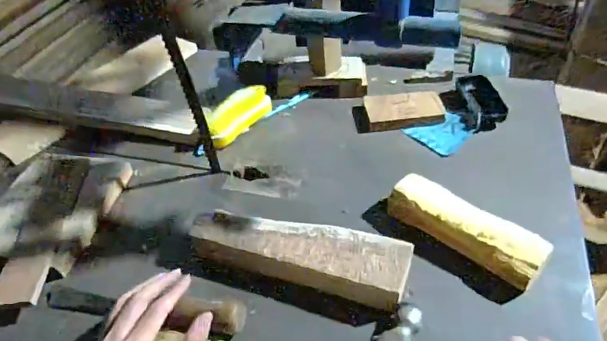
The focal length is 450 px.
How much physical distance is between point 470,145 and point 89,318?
54.3 cm

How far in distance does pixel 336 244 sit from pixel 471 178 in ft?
0.784

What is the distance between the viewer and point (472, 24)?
7.460 feet

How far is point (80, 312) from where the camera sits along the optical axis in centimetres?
51.4

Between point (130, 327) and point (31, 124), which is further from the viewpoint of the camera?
point (31, 124)

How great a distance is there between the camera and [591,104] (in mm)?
1105

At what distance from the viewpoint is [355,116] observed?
0.703 m

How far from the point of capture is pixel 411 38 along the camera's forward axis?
42.4 cm

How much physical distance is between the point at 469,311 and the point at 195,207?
469 millimetres

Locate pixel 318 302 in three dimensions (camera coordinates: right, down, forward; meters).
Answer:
(0.016, 0.141, 0.477)

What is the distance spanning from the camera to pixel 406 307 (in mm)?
444

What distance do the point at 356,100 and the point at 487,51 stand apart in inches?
25.10

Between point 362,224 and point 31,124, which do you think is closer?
point 362,224

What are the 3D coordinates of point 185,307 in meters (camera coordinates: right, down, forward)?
(-0.122, 0.142, 0.462)

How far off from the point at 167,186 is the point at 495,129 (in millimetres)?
476

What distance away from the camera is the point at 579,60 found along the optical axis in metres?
1.210

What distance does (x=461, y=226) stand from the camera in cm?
49.5

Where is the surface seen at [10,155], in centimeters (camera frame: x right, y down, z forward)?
(-46.6, -2.4, 71.1)

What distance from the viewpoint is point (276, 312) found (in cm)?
48.4

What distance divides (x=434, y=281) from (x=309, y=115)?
1.166 ft

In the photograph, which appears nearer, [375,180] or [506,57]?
[375,180]

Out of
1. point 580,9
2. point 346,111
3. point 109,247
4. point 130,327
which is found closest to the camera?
point 130,327

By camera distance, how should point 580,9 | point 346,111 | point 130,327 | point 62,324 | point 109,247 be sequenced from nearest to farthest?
point 130,327 < point 62,324 < point 109,247 < point 346,111 < point 580,9
